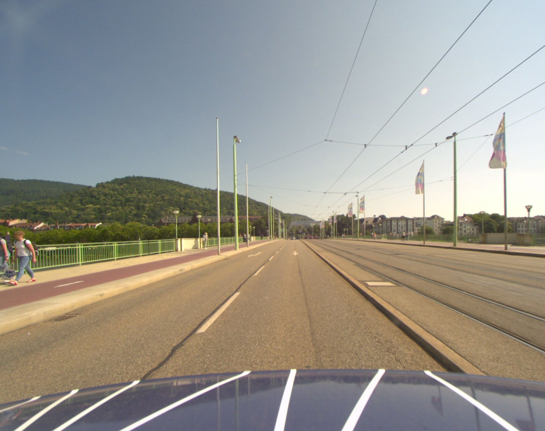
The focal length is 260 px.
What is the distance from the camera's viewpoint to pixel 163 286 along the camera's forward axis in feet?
30.5

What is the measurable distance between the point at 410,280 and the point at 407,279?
20cm

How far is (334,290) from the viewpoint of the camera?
7283mm

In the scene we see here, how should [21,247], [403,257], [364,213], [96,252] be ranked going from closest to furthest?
[21,247], [96,252], [403,257], [364,213]

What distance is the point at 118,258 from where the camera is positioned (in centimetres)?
1566

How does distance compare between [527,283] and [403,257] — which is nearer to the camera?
[527,283]

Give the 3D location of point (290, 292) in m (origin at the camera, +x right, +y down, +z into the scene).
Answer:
(0.53, 2.20, 7.26)

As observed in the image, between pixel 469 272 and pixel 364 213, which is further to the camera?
pixel 364 213

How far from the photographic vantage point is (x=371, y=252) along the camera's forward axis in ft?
64.5

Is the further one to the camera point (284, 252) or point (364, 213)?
point (364, 213)

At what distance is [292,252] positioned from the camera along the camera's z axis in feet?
75.9

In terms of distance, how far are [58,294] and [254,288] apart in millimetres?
5245

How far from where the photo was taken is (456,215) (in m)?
23.4

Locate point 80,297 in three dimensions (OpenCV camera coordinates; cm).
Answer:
(-486, 213, 695)

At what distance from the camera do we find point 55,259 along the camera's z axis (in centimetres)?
1178

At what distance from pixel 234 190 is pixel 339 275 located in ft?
58.1

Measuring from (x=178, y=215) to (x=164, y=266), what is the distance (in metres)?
10.4

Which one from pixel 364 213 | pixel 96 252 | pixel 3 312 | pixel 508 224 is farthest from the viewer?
pixel 364 213

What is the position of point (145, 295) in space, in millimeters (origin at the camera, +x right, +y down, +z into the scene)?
(-3655, 2362, 7782)

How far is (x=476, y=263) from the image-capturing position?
40.6 feet

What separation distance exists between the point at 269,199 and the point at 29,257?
165ft

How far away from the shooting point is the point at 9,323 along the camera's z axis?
16.7 ft

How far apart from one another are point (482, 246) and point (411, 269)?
770 inches
